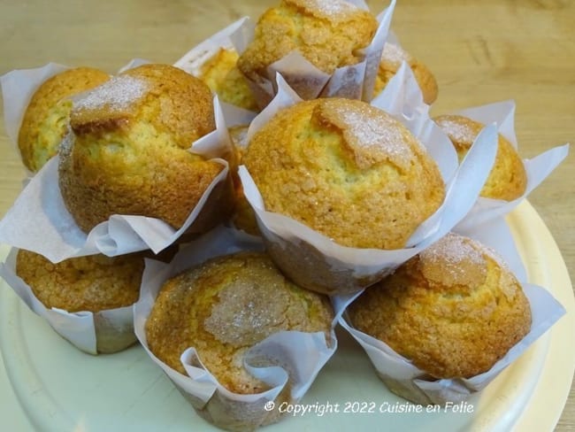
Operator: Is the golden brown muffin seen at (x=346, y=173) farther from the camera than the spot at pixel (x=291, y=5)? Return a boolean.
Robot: false
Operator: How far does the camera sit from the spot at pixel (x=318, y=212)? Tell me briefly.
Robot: 344 millimetres or so.
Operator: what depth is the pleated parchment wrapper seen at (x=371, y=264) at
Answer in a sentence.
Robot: I'd say 350 millimetres.
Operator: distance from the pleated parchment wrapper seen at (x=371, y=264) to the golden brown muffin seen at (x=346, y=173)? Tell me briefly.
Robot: 35 millimetres or so.
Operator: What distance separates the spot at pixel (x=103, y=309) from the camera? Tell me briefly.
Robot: About 395 millimetres.
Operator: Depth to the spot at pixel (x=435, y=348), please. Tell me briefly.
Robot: Depth: 369 millimetres.
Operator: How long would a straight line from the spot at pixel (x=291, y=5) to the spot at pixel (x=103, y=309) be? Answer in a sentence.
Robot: It comes to 159 millimetres.
